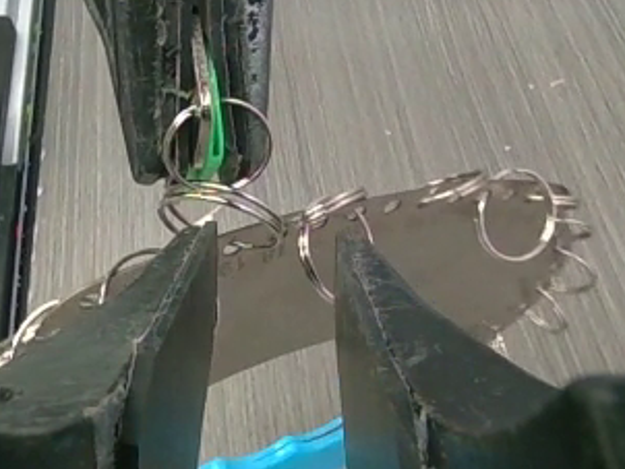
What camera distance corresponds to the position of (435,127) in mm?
504

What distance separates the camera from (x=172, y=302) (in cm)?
10.6

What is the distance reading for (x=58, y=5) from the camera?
571 millimetres

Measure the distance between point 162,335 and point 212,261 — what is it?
0.148 ft

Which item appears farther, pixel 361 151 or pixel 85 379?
pixel 361 151

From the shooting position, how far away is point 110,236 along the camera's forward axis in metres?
0.47

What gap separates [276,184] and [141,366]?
1.311 ft

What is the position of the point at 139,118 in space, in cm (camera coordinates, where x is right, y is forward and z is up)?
(-2.8, 12.9, 1.9)

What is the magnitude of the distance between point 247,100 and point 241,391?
0.30 metres

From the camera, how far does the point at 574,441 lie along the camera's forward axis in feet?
0.13

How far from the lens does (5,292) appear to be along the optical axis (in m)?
0.45

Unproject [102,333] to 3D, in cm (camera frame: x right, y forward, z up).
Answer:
(-2.4, 9.5, -1.1)

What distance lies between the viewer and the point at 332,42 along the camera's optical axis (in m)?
0.55

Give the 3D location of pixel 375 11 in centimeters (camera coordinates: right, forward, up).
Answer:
(4.4, 56.0, 15.7)

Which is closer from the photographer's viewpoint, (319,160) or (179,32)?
(179,32)

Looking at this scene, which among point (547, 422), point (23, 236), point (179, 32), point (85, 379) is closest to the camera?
point (547, 422)

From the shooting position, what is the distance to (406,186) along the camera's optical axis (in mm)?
480

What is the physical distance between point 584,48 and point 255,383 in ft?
1.03

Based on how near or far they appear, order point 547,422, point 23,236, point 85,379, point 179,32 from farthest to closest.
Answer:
1. point 23,236
2. point 179,32
3. point 85,379
4. point 547,422

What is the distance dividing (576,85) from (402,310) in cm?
45.7

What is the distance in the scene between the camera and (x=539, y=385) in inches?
3.22

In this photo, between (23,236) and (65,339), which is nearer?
(65,339)

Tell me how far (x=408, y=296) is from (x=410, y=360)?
0.90 inches
